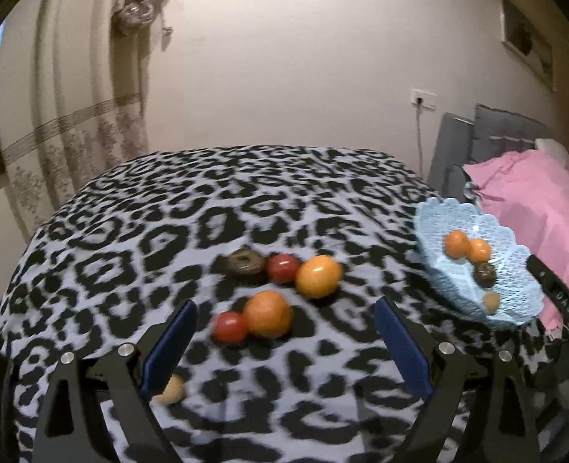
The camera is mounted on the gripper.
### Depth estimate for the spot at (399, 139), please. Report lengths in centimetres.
It's 116.4 centimetres away.

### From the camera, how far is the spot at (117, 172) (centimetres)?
40.8 centimetres, roughly.

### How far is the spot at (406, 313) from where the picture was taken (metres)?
I'd say 0.202 metres.

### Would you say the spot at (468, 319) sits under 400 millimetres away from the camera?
Yep

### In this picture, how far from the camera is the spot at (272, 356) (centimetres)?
I'd estimate 17.0 centimetres.

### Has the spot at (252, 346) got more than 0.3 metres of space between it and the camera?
Nope

